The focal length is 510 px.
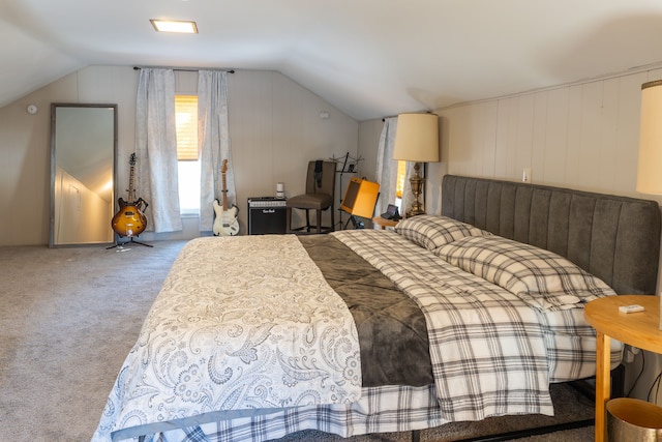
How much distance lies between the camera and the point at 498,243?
8.60ft

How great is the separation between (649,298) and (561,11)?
1.19 meters

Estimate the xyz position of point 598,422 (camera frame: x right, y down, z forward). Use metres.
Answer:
(0.92, 0.70, 1.77)

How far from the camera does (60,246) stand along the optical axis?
19.2 ft

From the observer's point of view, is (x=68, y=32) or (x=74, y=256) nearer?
(x=68, y=32)

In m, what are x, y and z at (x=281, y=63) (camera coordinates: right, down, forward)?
(-0.56, -1.80, 5.87)

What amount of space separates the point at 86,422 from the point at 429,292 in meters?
1.60

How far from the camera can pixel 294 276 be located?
2467 millimetres

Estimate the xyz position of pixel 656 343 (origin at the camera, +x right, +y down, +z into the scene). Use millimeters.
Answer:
(966, 363, 1522)

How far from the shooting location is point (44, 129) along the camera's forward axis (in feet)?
19.5

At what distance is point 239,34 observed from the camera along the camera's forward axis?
4.47 meters

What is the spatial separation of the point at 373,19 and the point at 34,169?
15.3 ft

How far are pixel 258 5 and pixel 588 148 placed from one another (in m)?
2.37

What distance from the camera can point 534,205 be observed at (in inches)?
109

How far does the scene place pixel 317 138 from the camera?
6.69 m

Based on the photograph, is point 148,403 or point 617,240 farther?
point 617,240

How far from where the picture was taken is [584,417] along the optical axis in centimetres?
229

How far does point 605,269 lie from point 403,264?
0.94 m

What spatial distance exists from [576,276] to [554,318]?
0.29 m

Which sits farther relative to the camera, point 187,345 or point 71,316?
point 71,316

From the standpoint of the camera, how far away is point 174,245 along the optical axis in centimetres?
610

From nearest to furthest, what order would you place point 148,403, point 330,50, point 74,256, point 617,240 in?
point 148,403 → point 617,240 → point 330,50 → point 74,256

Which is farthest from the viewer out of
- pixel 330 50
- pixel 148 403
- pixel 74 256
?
pixel 74 256
